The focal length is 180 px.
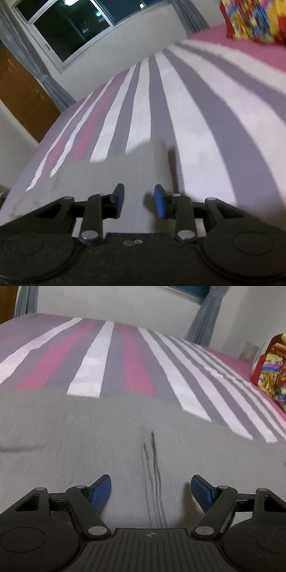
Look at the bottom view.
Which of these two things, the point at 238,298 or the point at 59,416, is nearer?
the point at 59,416

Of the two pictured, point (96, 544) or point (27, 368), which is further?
point (27, 368)

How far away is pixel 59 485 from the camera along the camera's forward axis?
14.1cm

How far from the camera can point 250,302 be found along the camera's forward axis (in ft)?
4.81

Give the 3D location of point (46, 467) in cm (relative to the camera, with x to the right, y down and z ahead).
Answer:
(-9.2, 3.6, 15.3)

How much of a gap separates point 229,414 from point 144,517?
1.091ft

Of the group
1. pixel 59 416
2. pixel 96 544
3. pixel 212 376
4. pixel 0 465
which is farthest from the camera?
pixel 212 376

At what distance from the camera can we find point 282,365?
702mm

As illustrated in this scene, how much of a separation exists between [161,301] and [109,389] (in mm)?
1807

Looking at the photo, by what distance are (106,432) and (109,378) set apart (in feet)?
0.60

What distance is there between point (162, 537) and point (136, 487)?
0.344ft

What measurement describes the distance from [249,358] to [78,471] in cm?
186.4

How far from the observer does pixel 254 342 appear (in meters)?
1.49

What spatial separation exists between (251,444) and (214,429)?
0.08m

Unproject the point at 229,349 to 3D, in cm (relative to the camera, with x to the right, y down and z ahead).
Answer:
(103.8, -98.0, 189.3)

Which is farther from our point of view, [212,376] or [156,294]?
[156,294]

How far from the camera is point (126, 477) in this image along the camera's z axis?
171mm

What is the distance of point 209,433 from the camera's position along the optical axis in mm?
251

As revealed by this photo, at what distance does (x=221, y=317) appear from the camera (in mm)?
1724

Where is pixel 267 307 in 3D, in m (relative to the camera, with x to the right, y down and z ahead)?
(1.275, -1.288, 1.239)

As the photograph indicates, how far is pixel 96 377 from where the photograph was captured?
1.138 feet

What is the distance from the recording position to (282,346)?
69.0 cm

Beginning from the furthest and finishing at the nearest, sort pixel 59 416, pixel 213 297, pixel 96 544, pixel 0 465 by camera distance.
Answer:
1. pixel 213 297
2. pixel 59 416
3. pixel 0 465
4. pixel 96 544
